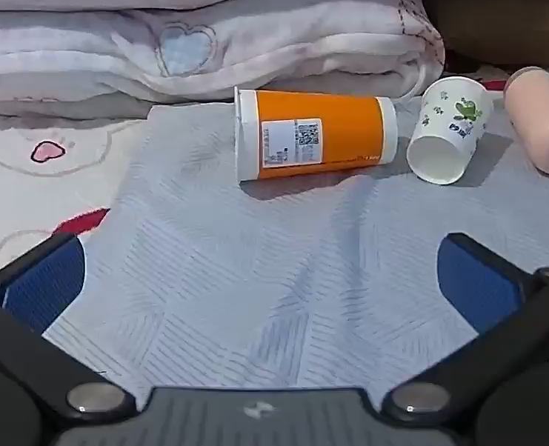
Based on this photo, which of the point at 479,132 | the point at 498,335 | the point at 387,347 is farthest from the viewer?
the point at 479,132

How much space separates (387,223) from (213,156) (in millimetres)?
182

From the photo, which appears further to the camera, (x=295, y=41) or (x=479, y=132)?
(x=295, y=41)

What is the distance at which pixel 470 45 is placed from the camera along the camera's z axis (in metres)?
0.638

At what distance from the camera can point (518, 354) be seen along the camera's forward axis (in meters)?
0.073

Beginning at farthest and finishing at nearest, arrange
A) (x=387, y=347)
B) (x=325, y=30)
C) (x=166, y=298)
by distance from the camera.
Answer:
1. (x=325, y=30)
2. (x=166, y=298)
3. (x=387, y=347)

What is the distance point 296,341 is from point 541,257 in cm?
19.9

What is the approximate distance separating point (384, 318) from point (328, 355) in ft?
0.157

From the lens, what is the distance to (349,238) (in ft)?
1.381

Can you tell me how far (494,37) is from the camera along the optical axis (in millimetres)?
626

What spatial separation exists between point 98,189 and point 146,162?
0.055 m

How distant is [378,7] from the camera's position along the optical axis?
1.751 feet

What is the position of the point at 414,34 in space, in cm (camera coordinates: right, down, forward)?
(14.9, -19.3, 54.2)

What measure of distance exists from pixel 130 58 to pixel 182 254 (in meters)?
0.256

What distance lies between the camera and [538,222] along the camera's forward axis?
41.9 centimetres

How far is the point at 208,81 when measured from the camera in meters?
0.566

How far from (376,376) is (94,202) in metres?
0.313

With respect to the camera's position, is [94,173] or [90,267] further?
[94,173]

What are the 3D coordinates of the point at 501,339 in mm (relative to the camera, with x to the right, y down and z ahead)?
(34, 19, 77)

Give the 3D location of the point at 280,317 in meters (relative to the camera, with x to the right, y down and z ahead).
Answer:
(0.004, 0.064, 0.368)

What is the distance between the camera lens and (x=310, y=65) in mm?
556

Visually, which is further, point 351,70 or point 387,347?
point 351,70

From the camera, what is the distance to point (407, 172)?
48.4 centimetres
